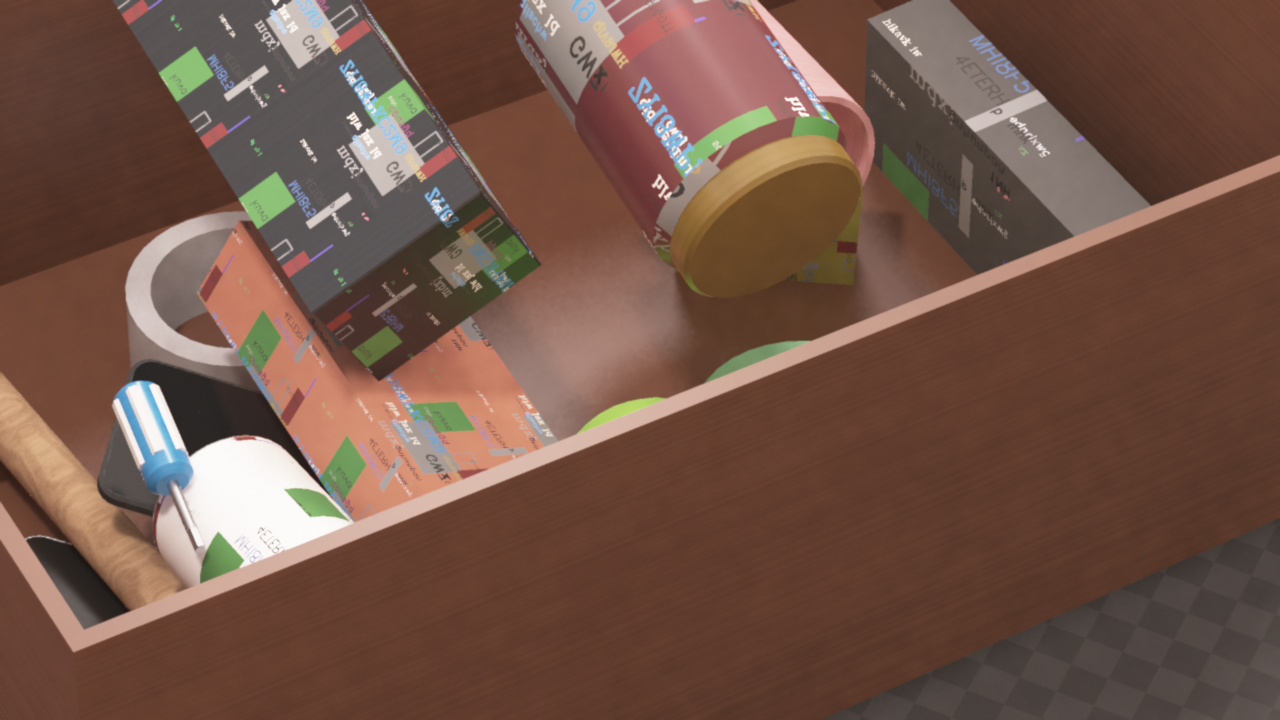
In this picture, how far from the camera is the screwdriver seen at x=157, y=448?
1.62 metres
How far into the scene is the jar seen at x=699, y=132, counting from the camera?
1.60 metres
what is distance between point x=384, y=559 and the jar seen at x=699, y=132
0.23 metres
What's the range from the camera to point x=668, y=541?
1.56 metres
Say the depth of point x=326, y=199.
1.61 metres
